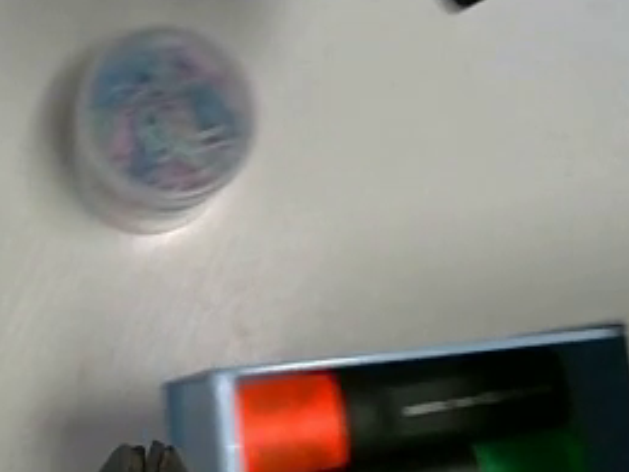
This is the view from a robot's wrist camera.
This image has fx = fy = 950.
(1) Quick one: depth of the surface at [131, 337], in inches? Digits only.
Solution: 13.6
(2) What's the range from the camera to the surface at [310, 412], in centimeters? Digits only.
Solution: 25.8
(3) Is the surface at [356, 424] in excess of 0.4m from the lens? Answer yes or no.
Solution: no
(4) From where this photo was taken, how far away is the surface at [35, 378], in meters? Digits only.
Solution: 0.332
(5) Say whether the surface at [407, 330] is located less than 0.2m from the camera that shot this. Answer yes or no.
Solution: no
